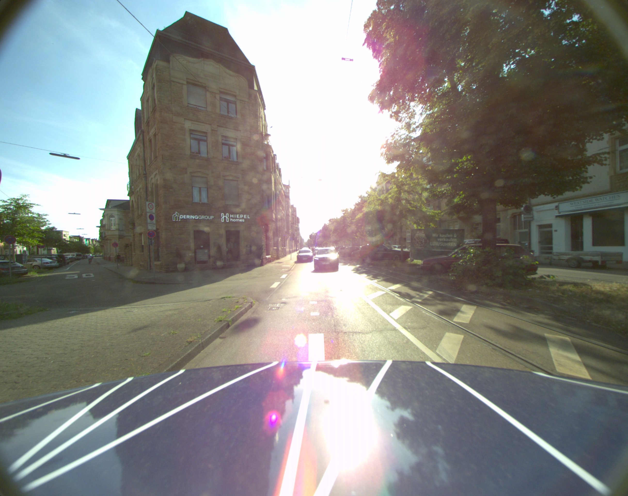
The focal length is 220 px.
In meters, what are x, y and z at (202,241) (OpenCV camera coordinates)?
(-8.77, -0.74, 17.22)

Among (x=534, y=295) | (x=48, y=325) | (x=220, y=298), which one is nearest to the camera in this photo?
(x=48, y=325)

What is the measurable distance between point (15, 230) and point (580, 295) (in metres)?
32.3

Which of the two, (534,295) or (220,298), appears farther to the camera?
(220,298)

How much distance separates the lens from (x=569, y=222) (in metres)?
15.5

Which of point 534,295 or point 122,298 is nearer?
point 534,295

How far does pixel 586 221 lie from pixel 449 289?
48.7ft

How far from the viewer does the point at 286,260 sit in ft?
89.3

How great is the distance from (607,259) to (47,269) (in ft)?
156

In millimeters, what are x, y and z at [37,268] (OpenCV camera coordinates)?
(-32593, 2096, 25923)

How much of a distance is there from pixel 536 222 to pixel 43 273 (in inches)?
1780

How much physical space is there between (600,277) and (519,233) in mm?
11490

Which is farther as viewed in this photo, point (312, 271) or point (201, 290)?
point (312, 271)

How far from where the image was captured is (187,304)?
7.06 metres

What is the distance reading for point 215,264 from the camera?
1715 cm

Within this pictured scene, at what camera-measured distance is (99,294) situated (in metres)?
9.68

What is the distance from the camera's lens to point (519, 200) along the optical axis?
6739mm

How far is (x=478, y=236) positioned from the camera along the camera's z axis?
732 cm

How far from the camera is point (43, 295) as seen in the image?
9828 mm

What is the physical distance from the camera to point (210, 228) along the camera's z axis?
17.0 m

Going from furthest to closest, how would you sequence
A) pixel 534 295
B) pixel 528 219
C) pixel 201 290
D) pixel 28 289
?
pixel 528 219 > pixel 28 289 > pixel 201 290 > pixel 534 295

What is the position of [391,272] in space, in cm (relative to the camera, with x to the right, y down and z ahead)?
(443, 129, 1275)

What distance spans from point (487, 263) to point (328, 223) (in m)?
52.1
